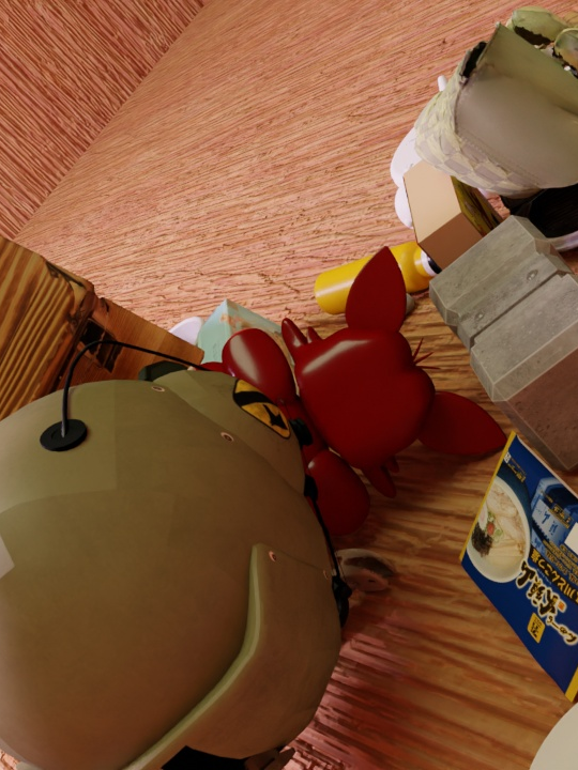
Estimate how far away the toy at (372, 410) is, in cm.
68.2
